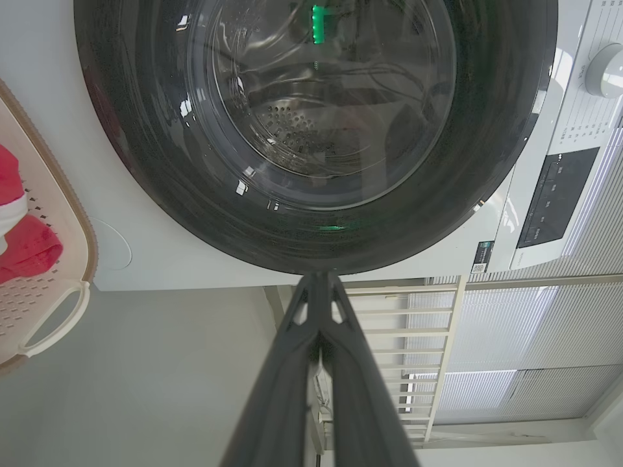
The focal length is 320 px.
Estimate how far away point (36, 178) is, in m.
0.358
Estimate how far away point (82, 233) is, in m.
0.398
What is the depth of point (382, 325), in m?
1.840
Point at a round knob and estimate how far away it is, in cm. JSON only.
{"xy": [612, 70], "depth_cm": 30.2}
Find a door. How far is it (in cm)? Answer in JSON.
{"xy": [140, 149], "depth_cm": 36.7}
